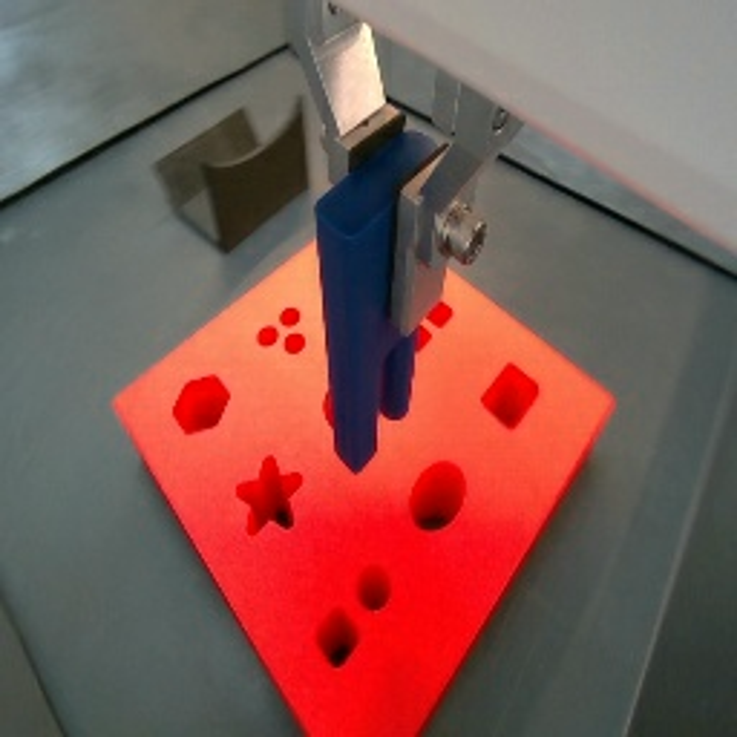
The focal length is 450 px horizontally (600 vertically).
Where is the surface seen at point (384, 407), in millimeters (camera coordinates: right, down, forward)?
(11, 12, 204)

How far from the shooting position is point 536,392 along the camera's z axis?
0.290m

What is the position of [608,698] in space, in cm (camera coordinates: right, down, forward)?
(13.6, 13.4, 24.4)

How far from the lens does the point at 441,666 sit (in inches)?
8.21

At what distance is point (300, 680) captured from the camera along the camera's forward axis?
0.676 ft

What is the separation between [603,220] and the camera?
1.489 feet

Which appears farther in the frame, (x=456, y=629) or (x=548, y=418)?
(x=548, y=418)

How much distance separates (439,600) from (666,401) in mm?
238

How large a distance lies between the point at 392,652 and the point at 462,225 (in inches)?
6.36

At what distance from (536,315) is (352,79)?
1.010ft

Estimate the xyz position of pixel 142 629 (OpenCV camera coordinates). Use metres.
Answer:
(-0.129, 0.115, 0.265)

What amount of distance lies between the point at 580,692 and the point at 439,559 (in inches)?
3.94

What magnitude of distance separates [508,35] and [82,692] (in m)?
0.306

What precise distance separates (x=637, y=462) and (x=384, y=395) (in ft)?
0.732

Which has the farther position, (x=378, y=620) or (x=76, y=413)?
(x=76, y=413)

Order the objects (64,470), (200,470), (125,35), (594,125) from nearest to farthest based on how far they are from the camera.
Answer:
(594,125)
(200,470)
(64,470)
(125,35)

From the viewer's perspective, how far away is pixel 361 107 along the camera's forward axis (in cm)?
12.9

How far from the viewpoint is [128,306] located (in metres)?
0.402

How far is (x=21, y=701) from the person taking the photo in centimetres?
23.2

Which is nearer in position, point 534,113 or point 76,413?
point 534,113

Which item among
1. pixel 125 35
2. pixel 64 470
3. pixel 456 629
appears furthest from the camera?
pixel 125 35

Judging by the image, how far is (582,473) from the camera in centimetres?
31.2

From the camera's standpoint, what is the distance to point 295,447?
10.53 inches
